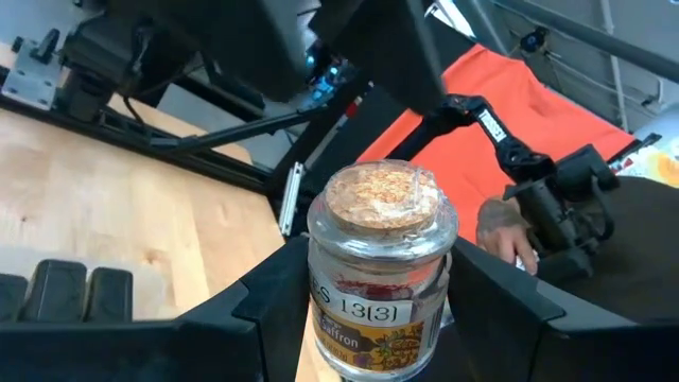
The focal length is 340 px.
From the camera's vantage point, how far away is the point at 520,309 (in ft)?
0.207

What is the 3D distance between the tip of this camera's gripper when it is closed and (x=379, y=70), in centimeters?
6.5

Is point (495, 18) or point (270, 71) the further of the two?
point (495, 18)

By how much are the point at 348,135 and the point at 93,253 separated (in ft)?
8.078

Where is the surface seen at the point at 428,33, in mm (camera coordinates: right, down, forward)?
(29, -54, 114)

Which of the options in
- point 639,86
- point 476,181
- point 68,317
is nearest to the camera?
point 68,317

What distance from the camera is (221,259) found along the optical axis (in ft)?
1.702

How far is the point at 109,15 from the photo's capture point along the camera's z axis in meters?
0.444

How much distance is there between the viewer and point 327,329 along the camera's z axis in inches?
3.65

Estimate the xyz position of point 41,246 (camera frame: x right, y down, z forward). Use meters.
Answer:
(-0.312, 0.054, 0.353)

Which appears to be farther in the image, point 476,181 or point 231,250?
point 476,181

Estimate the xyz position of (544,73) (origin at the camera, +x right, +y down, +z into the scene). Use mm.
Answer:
(2026, -1207, 3407)

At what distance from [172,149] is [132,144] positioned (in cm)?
6.0

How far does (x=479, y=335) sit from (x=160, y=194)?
0.551 metres

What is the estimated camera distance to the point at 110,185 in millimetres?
475

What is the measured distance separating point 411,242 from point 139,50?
1.786ft

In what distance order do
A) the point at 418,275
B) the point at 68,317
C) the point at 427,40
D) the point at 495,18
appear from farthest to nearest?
the point at 495,18, the point at 68,317, the point at 427,40, the point at 418,275

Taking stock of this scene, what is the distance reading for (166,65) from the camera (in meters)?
0.785

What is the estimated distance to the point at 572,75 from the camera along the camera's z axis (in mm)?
3262

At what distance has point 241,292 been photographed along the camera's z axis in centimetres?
6.7

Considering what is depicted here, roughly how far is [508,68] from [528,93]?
6.91 inches

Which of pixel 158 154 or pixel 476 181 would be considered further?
pixel 476 181

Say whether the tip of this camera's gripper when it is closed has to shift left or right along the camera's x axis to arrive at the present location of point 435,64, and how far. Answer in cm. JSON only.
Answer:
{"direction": "right", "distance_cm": 2.0}

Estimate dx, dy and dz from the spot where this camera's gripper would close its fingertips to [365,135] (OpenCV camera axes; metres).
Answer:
(0.170, -0.476, 2.556)

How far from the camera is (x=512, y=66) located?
5.366 feet

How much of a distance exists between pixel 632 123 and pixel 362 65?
3757 millimetres

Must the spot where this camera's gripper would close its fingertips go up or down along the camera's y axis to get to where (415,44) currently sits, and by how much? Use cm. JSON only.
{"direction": "up", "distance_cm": 6.9}
